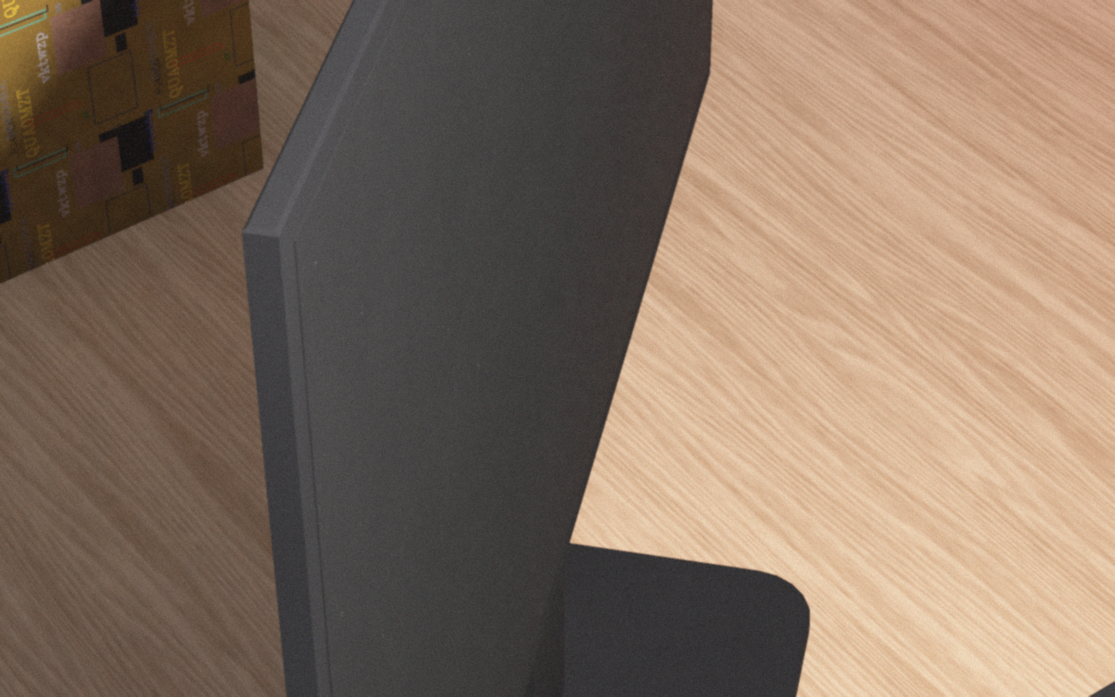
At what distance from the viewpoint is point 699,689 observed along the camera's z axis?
1.145 m

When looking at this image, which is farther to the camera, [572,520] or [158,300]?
[158,300]

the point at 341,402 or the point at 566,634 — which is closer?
the point at 341,402

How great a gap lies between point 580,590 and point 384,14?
1.836ft

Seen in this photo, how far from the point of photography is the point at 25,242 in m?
1.352

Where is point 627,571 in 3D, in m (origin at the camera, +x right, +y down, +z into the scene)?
(0.029, 0.092, 1.195)

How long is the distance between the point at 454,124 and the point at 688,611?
46.8 centimetres

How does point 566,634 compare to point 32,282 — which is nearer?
point 566,634

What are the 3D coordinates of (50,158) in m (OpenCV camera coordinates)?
(-0.235, -0.088, 1.335)

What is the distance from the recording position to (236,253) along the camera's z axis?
137.4 centimetres

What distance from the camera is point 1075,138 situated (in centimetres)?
144.0

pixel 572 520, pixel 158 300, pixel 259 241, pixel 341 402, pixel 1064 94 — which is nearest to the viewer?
pixel 259 241

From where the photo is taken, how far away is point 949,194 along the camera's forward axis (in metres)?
1.406

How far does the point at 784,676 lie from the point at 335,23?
1.714ft

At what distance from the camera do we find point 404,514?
75.1cm

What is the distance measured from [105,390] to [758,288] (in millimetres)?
307

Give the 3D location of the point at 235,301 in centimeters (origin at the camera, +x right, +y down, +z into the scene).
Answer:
(-15.1, -2.2, 134.7)

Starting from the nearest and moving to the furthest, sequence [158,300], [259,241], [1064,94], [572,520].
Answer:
1. [259,241]
2. [572,520]
3. [158,300]
4. [1064,94]

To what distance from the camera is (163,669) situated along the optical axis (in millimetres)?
1168

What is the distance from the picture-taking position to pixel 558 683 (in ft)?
3.706

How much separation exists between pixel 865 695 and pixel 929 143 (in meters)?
0.378

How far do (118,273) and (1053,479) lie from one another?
44.8 cm

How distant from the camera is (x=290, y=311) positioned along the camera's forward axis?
61.1 cm
